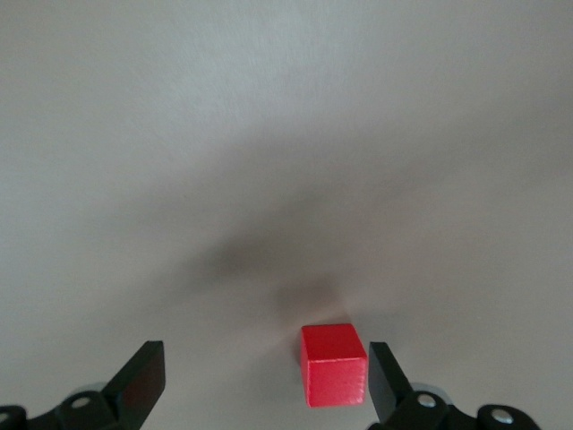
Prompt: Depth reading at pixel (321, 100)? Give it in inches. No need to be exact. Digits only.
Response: 10

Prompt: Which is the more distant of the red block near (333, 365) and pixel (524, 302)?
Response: pixel (524, 302)

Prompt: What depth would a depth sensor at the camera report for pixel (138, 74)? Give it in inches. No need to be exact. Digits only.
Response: 10

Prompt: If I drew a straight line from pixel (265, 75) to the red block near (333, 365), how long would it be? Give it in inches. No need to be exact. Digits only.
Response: 9

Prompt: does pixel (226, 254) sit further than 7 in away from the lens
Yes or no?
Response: Yes

